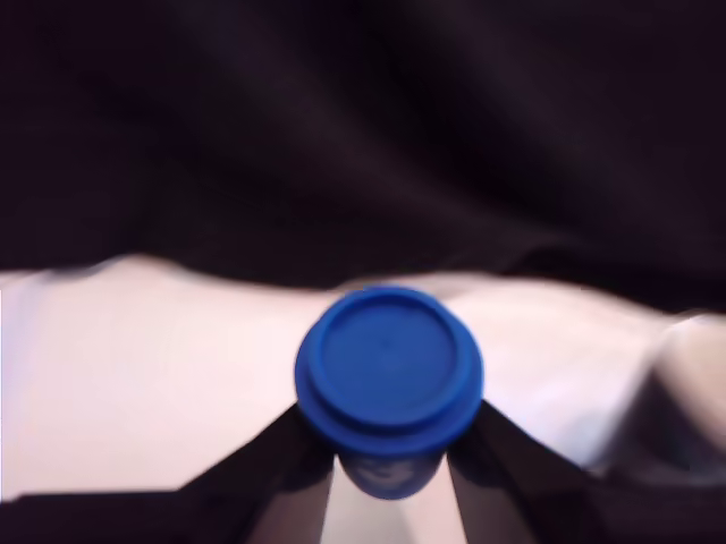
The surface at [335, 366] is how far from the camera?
8.7 centimeters
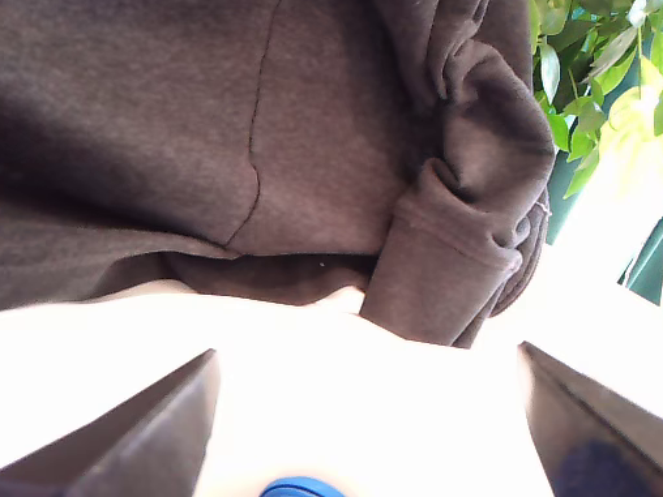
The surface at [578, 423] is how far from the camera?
10.1 centimeters
